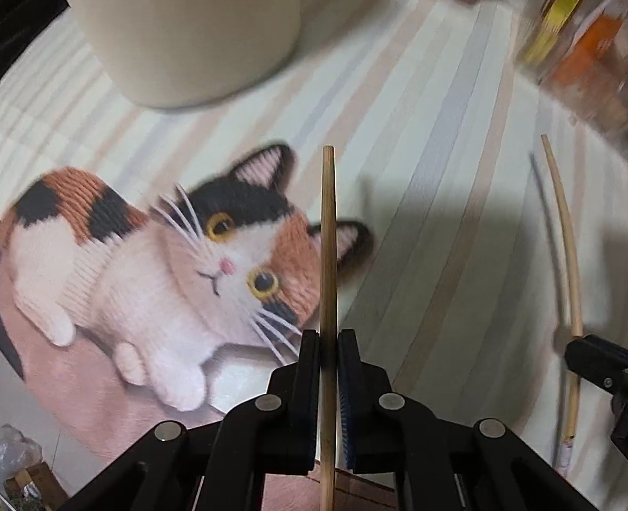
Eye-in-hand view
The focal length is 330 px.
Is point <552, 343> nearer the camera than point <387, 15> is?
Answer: Yes
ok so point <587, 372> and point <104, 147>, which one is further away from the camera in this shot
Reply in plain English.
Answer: Between point <587, 372> and point <104, 147>, the object deeper in the scene is point <104, 147>.
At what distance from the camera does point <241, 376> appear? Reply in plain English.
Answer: The z-distance from the camera to point <241, 376> is 6.0 inches.
